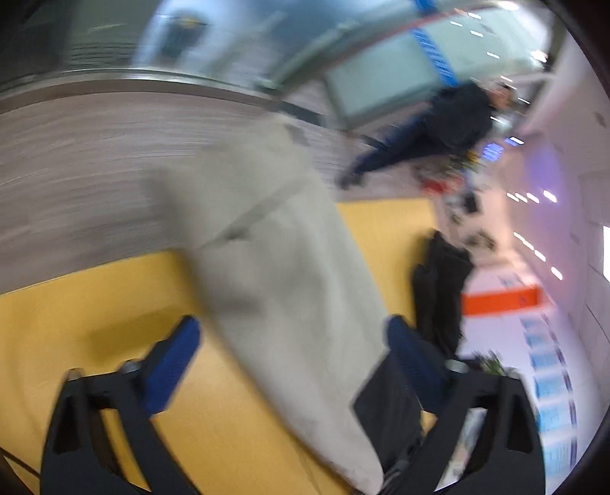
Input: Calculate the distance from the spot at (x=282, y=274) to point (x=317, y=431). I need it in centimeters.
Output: 15.2
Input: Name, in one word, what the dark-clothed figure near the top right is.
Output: Person
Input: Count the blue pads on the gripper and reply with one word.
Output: Two
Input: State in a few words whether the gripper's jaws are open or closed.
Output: They are open
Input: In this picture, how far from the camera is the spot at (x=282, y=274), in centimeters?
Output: 17.4
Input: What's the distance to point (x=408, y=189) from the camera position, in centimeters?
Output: 326.2
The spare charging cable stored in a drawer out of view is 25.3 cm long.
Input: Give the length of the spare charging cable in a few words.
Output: 25.3 cm
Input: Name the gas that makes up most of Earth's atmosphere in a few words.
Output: Nitrogen gas
